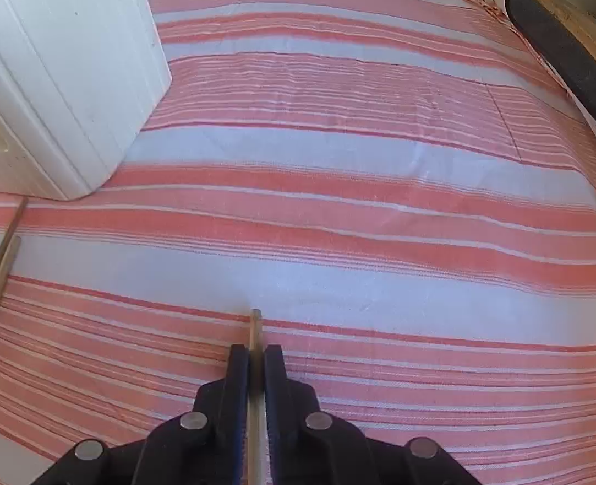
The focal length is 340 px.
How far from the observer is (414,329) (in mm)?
128

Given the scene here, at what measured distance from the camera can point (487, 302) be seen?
0.133m

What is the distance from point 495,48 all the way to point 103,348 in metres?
0.384

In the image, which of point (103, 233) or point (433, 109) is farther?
point (433, 109)

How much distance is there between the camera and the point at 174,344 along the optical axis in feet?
0.404

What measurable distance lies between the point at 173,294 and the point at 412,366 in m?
0.102

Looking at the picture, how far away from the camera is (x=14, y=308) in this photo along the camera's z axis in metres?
0.124

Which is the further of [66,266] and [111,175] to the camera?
[111,175]

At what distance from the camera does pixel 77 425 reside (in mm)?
103

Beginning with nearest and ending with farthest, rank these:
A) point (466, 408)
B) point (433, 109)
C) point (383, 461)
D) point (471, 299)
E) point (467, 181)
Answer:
point (383, 461), point (466, 408), point (471, 299), point (467, 181), point (433, 109)

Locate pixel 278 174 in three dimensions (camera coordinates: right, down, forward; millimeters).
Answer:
(-9, -33, 163)

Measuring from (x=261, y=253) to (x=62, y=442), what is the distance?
0.122 metres

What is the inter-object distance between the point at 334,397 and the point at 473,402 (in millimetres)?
59

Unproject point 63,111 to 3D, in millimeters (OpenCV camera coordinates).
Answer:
(-103, -63, 118)

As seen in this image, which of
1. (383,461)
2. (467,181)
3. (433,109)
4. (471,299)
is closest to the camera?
(383,461)

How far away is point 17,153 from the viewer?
0.119m

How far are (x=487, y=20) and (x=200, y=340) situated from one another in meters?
0.438

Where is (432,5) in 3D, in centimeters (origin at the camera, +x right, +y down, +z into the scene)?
(16.2, -26.7, 29.3)

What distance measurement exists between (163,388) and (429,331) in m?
0.108

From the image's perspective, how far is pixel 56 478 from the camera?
0.044 m

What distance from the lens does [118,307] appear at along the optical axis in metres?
0.129

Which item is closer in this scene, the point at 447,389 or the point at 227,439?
the point at 227,439

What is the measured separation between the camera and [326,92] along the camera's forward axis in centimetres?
19.4
